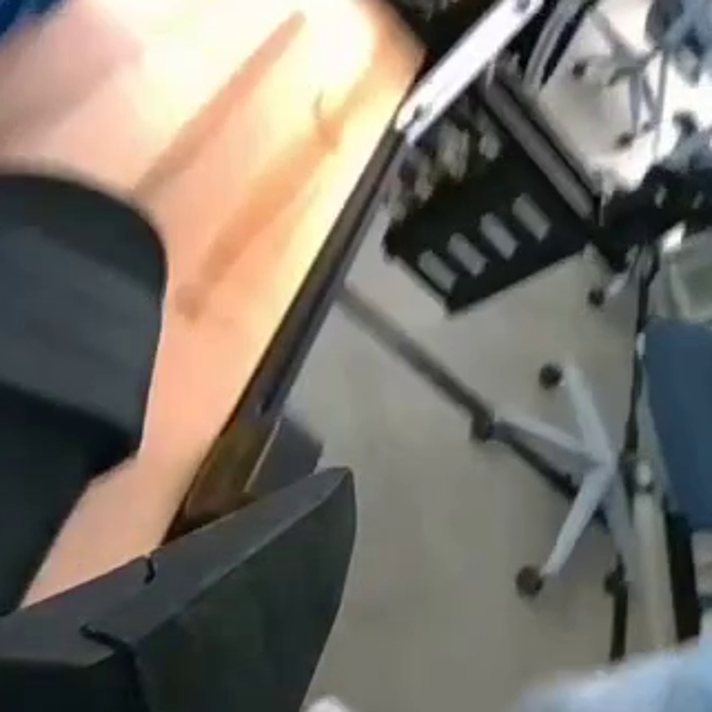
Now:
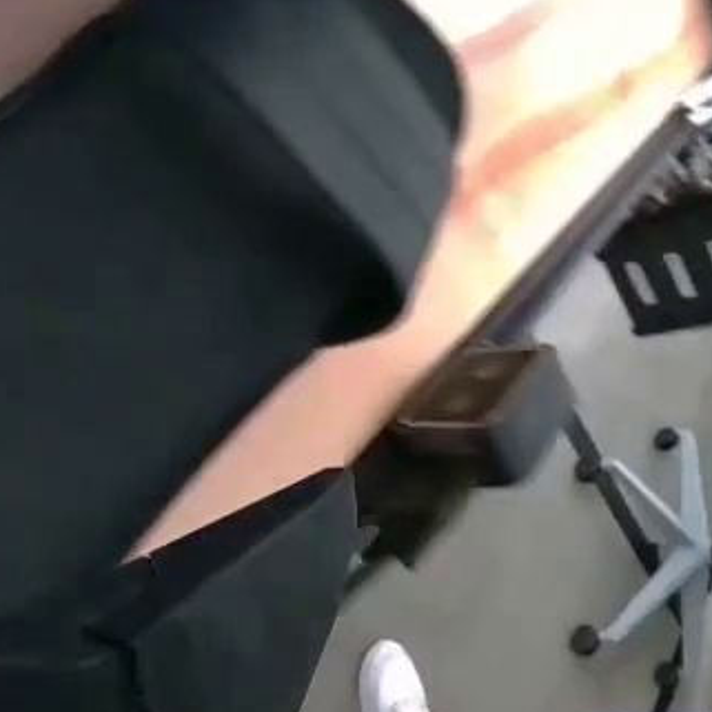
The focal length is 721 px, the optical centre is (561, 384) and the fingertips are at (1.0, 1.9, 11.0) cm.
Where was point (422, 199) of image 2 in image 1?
[128, 356]
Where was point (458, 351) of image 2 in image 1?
[227, 428]
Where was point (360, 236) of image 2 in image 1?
[79, 412]
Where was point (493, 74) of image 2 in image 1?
[190, 183]
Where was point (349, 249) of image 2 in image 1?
[77, 420]
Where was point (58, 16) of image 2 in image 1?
out of view
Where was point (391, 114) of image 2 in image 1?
[78, 296]
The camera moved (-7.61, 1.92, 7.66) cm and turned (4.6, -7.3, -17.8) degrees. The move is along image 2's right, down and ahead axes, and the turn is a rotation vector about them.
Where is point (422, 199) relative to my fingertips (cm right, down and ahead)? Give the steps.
In image 1: (128, 356)
Lens distortion: small
With the camera's turn undone = (128, 356) rotated by (-4.6, 7.3, 17.8) degrees = (264, 304)
Parallax in x = 264 - 422 = -158 px
Pixels from centre = 264 - 561 = -297 px
Depth = (focal length * move right - pixels from centre * move ahead) / parallax = (721 * (-7.61) - (-297) * 7.66) / (-158) = (-5486.81 - (-2275.02)) / (-158) = -3211.79 / (-158) = 20.3 cm
Right of the camera = (x - centre x) * depth / focal length = (422 - 561) * 20.3 / 721 = -3.9 cm
Down from the camera = (y - centre y) * depth / focal length = (199 - 384) * 20.3 / 721 = -5.2 cm
From the fingertips = (right, down, depth) - fingertips = (-3.9, -5.2, 20.3) - (1.0, 1.9, 11.0) = (-4.9, -7.1, 9.3) cm
Between the fingers? no
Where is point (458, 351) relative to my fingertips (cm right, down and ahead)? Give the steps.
In image 1: (227, 428)
Lens distortion: small
With the camera's turn undone = (227, 428) rotated by (-4.6, 7.3, 17.8) degrees = (325, 396)
Parallax in x = 325 - 458 = -133 px
Pixels from centre = 325 - 561 = -236 px
Depth = (focal length * move right - pixels from centre * move ahead) / parallax = (721 * (-7.61) - (-236) * 7.66) / (-133) = (-5486.81 - (-1807.76)) / (-133) = -3679.05 / (-133) = 27.7 cm
Right of the camera = (x - centre x) * depth / focal length = (458 - 561) * 27.7 / 721 = -4.0 cm
Down from the camera = (y - centre y) * depth / focal length = (351 - 384) * 27.7 / 721 = -1.3 cm
From the fingertips = (right, down, depth) - fingertips = (-4.0, -1.3, 27.7) - (1.0, 1.9, 11.0) = (-5.0, -3.2, 16.7) cm
Between the fingers? no
